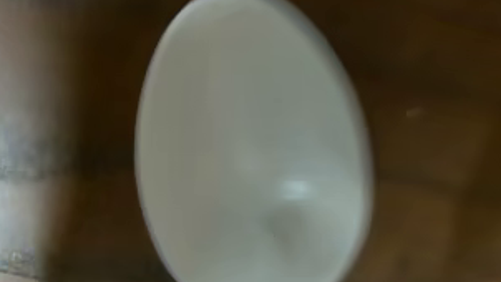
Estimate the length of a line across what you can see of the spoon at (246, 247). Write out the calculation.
Actual size ≈ 3.8 cm
Edges: (156, 247), (359, 247)
Size in the image = 359 − 156 = 203 px
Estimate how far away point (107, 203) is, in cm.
9.9
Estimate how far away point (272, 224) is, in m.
0.10
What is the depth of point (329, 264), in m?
0.10
